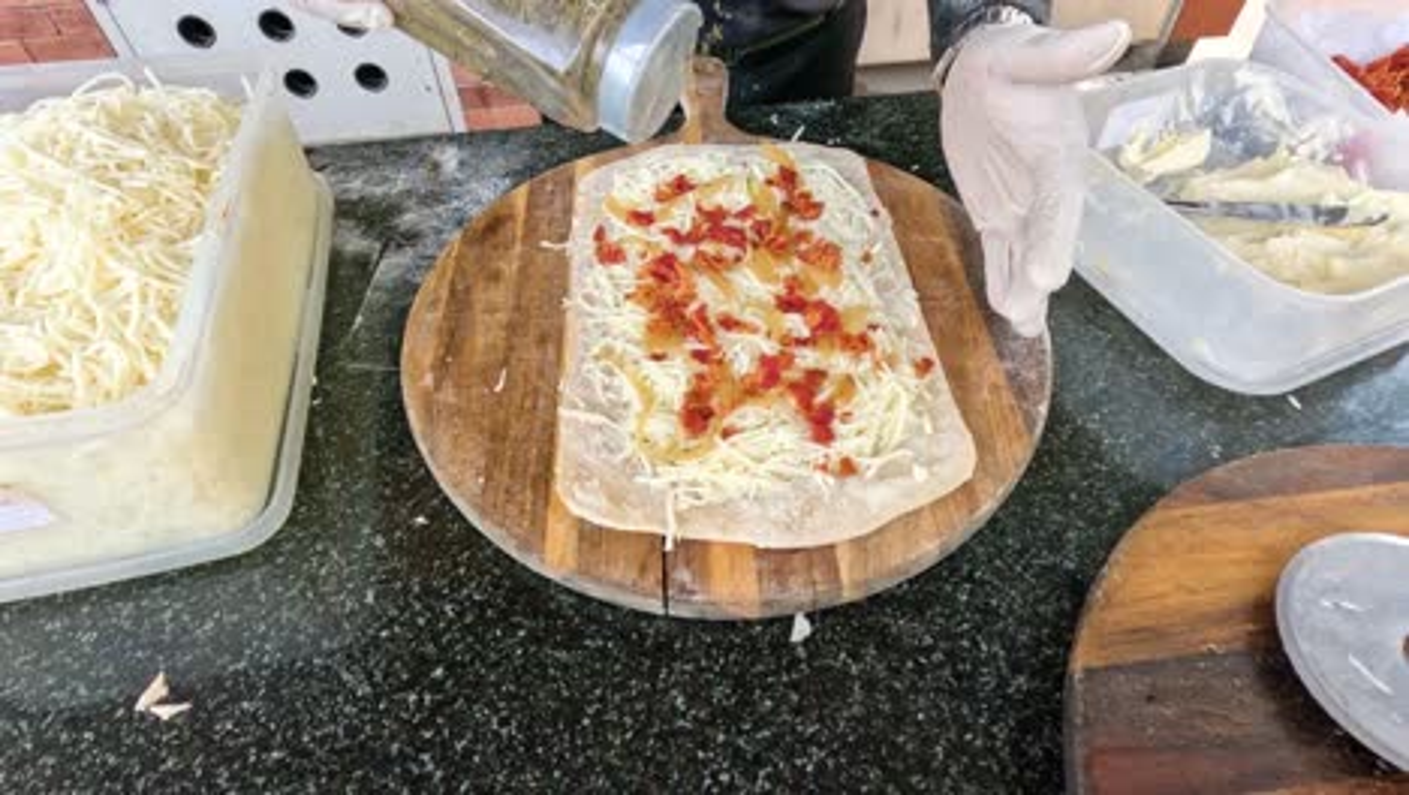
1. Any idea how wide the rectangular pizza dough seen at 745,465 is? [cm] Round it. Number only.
22
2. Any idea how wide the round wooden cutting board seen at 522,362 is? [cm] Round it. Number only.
35
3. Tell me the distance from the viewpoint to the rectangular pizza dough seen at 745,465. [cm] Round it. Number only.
58
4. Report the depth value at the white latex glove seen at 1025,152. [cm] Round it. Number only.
66
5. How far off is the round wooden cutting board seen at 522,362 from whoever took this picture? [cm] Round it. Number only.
63
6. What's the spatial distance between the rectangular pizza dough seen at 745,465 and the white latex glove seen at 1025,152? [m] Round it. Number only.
0.26
